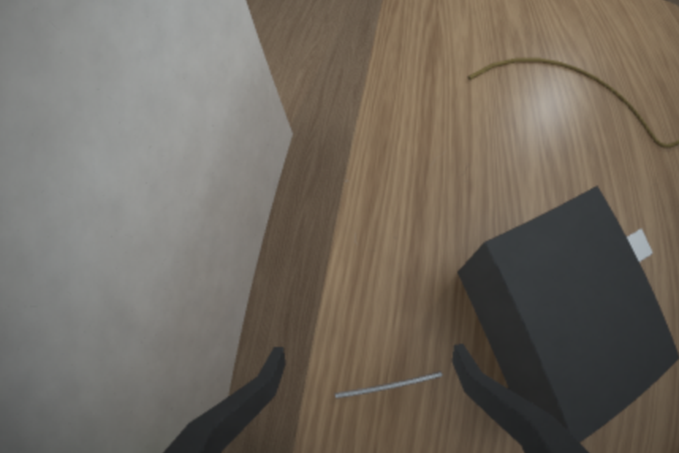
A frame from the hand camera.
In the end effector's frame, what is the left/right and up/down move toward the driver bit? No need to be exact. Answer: Correction is 1 in to the right and 3 in down.
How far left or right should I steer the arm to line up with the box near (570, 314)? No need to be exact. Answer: It's 5 in to the right.
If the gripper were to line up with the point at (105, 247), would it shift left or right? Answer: Confirmed: left.
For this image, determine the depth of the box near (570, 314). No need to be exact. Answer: Depth: 7 in.
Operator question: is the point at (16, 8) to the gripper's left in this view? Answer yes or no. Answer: yes
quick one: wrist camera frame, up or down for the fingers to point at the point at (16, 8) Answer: Up.
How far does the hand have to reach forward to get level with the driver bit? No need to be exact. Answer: The driver bit is 3 in ahead.
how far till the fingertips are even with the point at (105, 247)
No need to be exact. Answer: Looks like 10 in.
